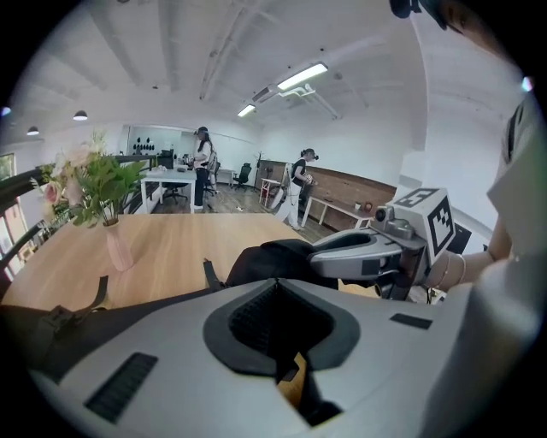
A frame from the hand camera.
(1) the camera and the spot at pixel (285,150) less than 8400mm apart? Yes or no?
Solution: Yes
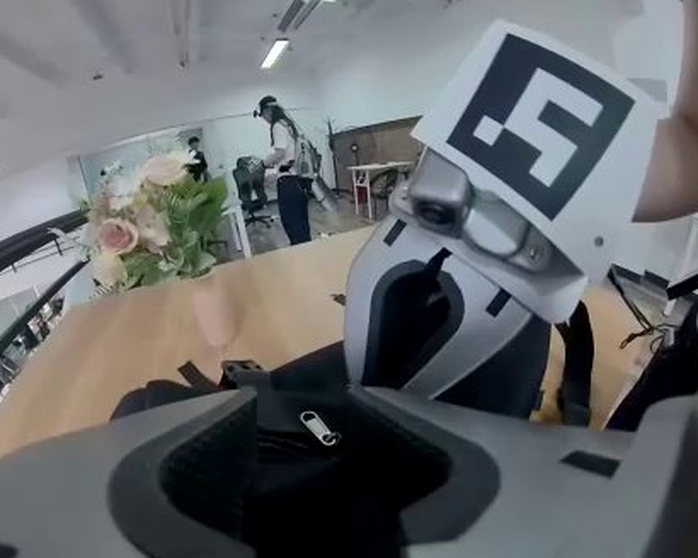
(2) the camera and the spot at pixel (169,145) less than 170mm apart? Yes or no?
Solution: No
